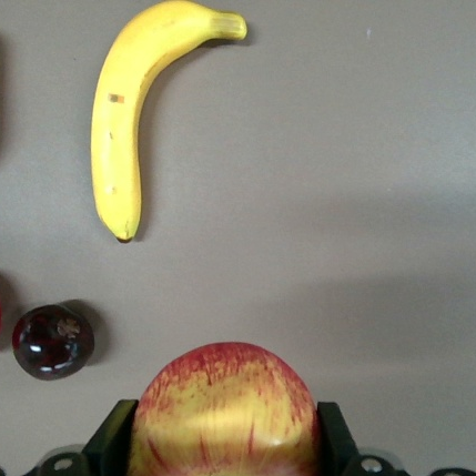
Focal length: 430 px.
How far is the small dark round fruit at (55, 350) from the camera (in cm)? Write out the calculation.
Actual span ≈ 5.9 cm
Opposite edges: (41, 306), (64, 377)
Apparent span = √((64 - 41)² + (377 - 306)²) = 75 px
Distance from the camera = focal length · actual span / apparent span = 430 · 5.9 / 75 = 33.8 cm
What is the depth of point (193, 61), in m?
0.34
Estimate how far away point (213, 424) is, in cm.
12.2
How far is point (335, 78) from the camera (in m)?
0.34
